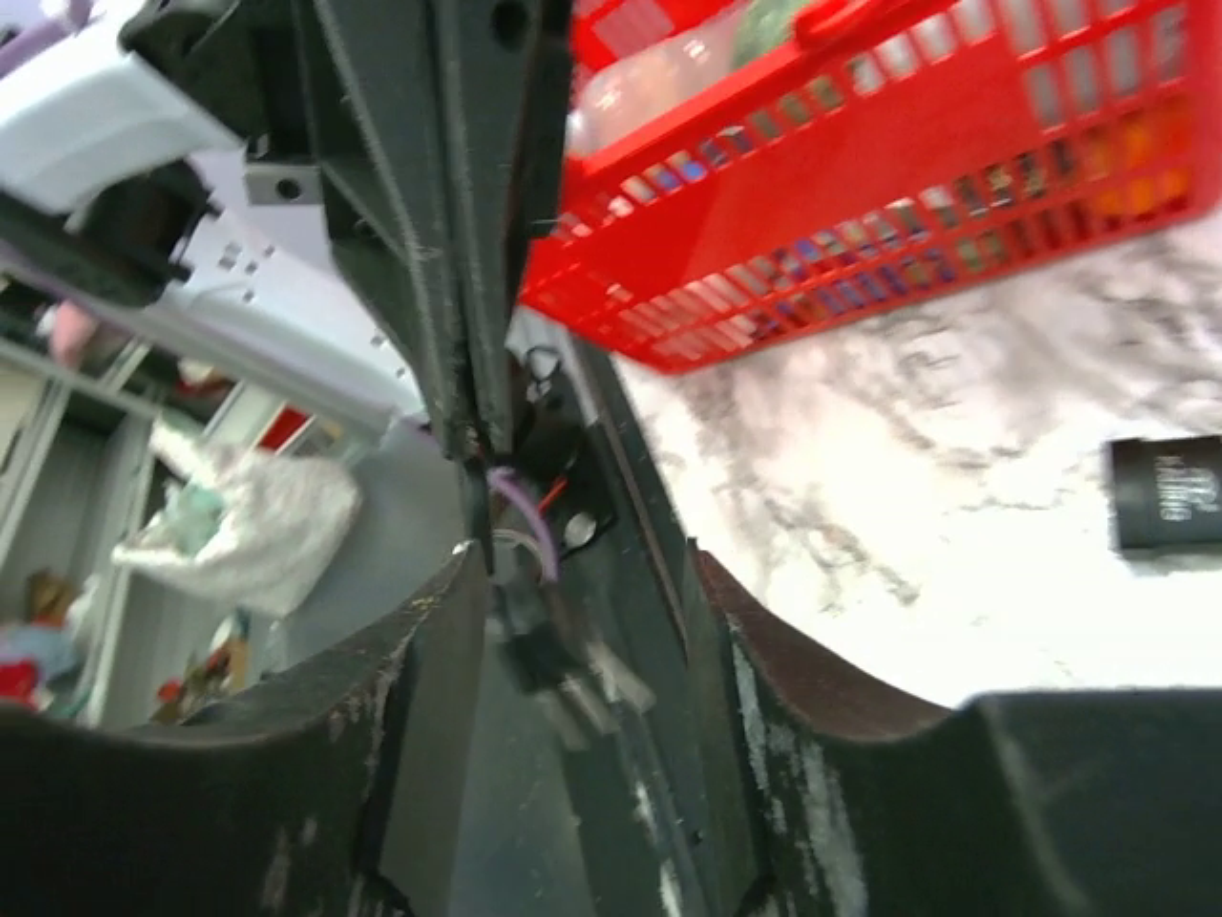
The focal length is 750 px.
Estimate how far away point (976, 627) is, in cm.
39.6
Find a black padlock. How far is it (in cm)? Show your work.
Pixel: (1163, 493)
Endpoints: (1162, 440), (1162, 549)
Apparent span = 549 - 440 = 109 px
Real span ≈ 5.3 cm
Distance from the camera = focal length · real span / apparent span = 750 · 5.3 / 109 = 36.5 cm
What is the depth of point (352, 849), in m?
0.069
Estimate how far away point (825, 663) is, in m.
0.087
